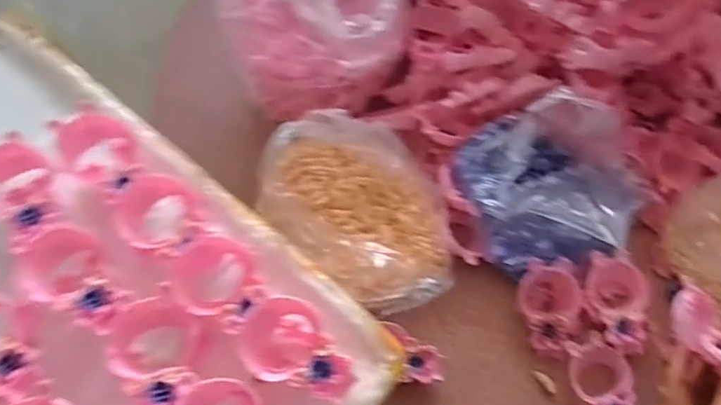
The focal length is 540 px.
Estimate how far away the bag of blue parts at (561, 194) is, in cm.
57.3
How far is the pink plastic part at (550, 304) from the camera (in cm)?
56.1
